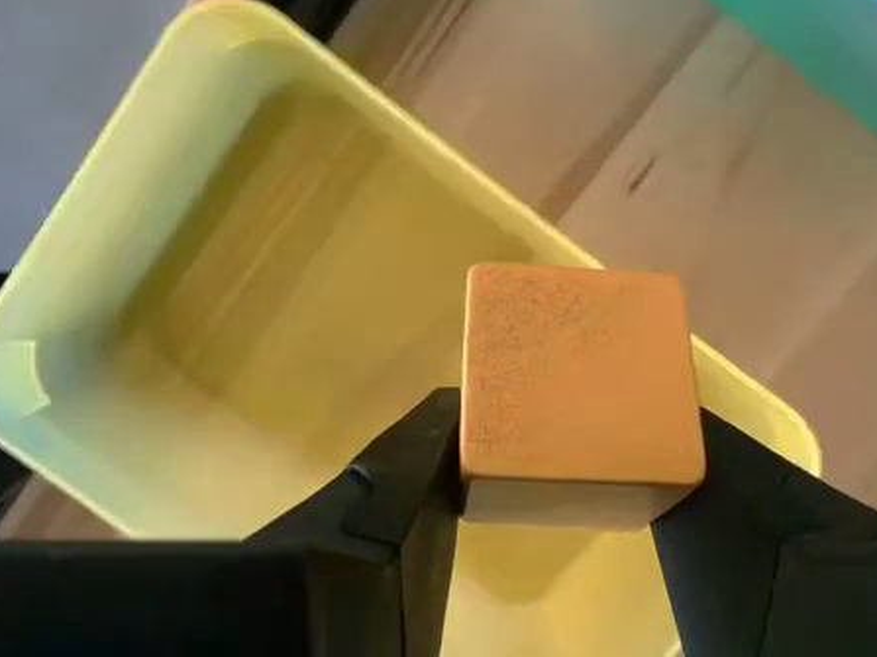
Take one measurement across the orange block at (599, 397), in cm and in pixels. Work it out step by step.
Actual size ≈ 2.9 cm
Edges: (464, 391), (697, 403)
Size in pixels = √((697 − 464)² + (403 − 391)²) = 233 px
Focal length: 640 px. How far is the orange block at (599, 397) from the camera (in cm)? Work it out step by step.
Depth = focal length × actual size / size in pixels = 640 × 2.9 / 233 = 8.0 cm
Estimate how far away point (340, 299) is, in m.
0.215
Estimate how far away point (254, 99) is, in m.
0.184
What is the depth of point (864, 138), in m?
0.200
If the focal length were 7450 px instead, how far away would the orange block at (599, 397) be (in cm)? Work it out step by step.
Depth = focal length × actual size / size in pixels = 7450 × 2.9 / 233 = 92.7 cm
